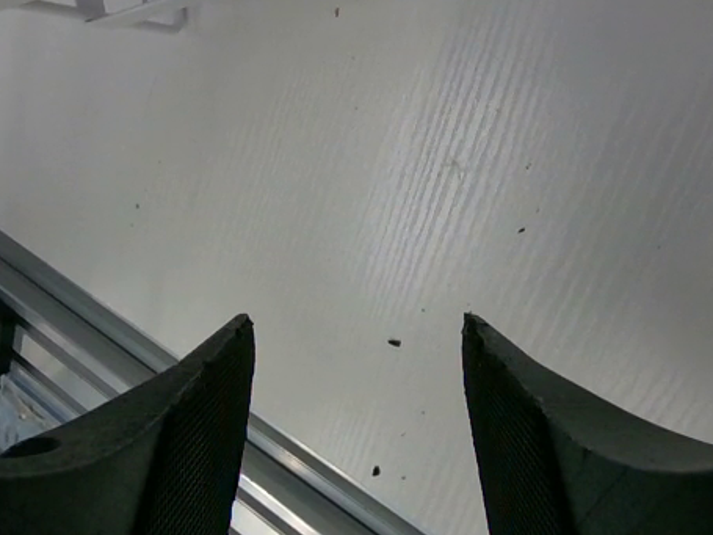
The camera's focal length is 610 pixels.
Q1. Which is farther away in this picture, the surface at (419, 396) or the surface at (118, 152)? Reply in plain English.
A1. The surface at (118, 152), it's more distant.

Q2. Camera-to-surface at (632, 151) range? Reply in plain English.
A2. It's about 21.6 cm away.

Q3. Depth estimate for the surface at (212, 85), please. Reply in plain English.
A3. Estimated at 30.1 cm.

